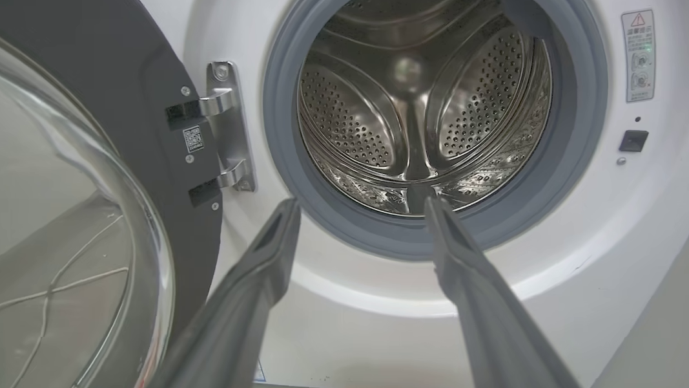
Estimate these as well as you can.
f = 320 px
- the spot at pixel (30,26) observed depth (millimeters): 181
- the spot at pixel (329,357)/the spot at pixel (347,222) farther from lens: spot at pixel (329,357)
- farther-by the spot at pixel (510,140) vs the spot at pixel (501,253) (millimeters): 279
